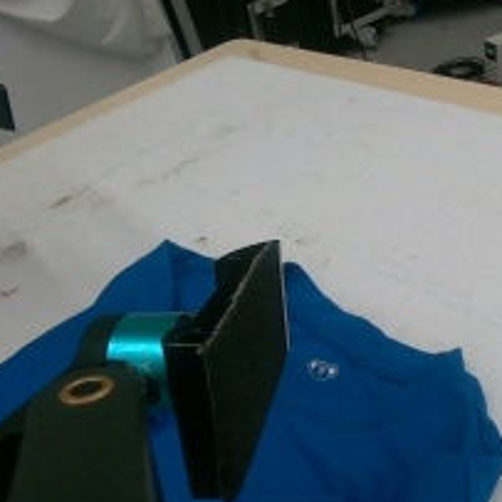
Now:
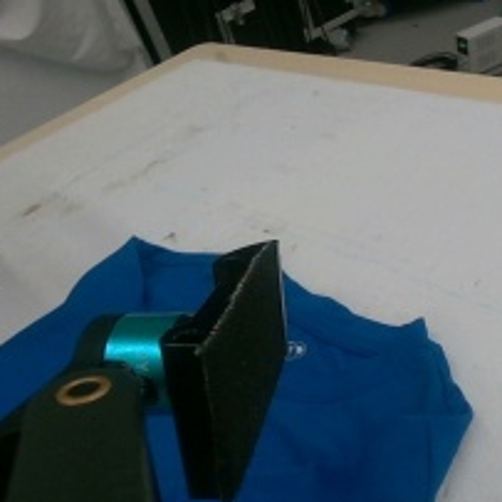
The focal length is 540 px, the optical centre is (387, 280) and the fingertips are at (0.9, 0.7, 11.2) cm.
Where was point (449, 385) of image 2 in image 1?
[485, 421]
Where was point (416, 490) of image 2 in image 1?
out of view
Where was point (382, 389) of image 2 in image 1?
[416, 420]
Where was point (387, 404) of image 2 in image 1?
[421, 437]
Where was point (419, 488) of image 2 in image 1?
out of view
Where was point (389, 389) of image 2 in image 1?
[424, 421]
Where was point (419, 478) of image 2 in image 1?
out of view
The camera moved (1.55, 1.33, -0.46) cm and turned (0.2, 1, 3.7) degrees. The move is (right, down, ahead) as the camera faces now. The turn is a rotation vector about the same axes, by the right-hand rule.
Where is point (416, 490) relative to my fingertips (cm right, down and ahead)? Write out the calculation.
Same point in image 1: out of view, so can't triangulate
Depth by eye ≈ 20.9 cm
Right of the camera = (x − centre x) × depth ÷ focal length = (416 − 387) × 20.9 ÷ 540 = 1.1 cm
Down from the camera = (y − centre y) × depth ÷ focal length = (490 − 280) × 20.9 ÷ 540 = 8.1 cm
From the fingertips = (right, down, depth) − fingertips = (1.1, 8.1, 20.9) − (0.9, 0.7, 11.2) = (0.2, 7.4, 9.7) cm
If I closed now, would that point be between the fingertips? no
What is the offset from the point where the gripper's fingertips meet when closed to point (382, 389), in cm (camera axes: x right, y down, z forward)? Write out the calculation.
Same point in image 1: (416, 420)
Lens distortion: small
Corrected for the turn = (416, 420) rotated by (-0.2, -1, -3.7) degrees = (416, 420)
Parallax in x = 416 − 382 = 34 px
Pixels from centre = 416 − 387 = 29 px
Depth = (focal length × move right − pixels from centre × move ahead) ÷ parallax = (540 × 1.55 − 29 × (-0.46)) ÷ 34 = (837 − (-13.34)) ÷ 34 = 850.34 ÷ 34 = 25.0 cm
Right of the camera = (x − centre x) × depth ÷ focal length = (382 − 387) × 25.0 ÷ 540 = -0.2 cm
Down from the camera = (y − centre y) × depth ÷ focal length = (389 − 280) × 25.0 ÷ 540 = 5.0 cm
From the fingertips = (right, down, depth) − fingertips = (-0.2, 5.0, 25.0) − (0.9, 0.7, 11.2) = (-1.1, 4.3, 13.8) cm
If I closed now, would that point be between the fingertips? no
